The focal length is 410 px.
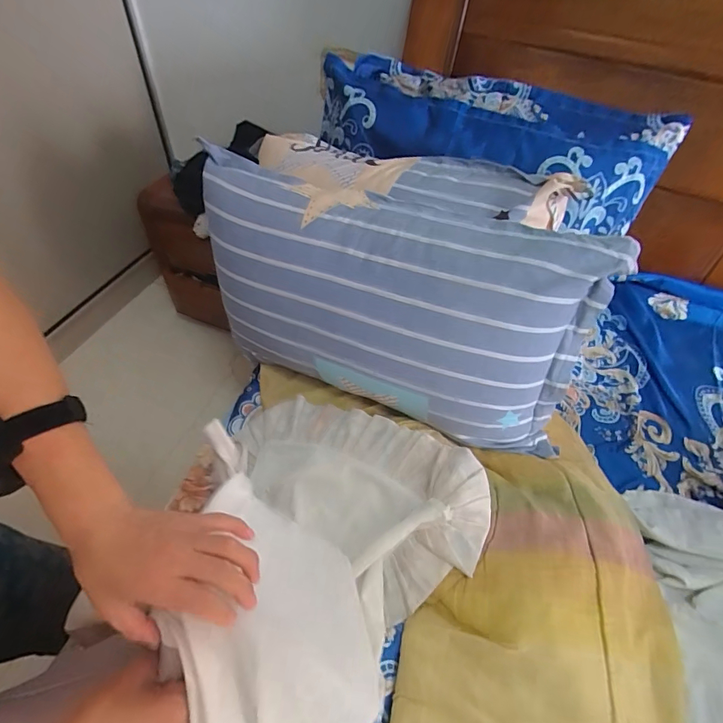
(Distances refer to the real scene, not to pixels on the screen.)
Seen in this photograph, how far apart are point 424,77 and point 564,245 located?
65.2cm

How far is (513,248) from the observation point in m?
0.56

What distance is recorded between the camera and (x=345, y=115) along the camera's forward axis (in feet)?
3.03

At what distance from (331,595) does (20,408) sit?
13.74 inches

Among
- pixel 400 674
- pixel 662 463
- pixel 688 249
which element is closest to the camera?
pixel 400 674

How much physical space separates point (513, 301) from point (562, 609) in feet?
1.31

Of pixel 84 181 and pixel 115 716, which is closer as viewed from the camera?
pixel 115 716

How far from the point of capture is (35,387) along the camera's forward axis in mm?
334

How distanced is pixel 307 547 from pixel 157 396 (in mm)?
1162

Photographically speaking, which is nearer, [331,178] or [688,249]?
[331,178]

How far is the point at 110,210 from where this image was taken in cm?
143.2

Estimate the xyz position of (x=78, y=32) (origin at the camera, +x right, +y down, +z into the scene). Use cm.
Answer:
(-82.6, -96.1, 120.3)

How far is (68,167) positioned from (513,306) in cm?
151.2

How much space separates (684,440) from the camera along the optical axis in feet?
2.71

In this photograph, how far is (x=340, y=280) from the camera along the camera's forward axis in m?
0.62

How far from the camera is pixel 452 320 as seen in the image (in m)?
0.57

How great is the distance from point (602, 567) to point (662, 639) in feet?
0.35

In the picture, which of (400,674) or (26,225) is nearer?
(400,674)

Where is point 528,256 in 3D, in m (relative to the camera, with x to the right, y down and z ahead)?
(0.223, -0.140, 0.550)

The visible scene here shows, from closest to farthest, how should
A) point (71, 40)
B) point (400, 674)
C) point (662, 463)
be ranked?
point (400, 674) → point (662, 463) → point (71, 40)

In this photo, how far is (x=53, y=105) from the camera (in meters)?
1.26

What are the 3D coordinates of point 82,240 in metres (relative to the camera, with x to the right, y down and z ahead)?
(-0.980, -0.424, 1.448)

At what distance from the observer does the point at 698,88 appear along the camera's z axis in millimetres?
928
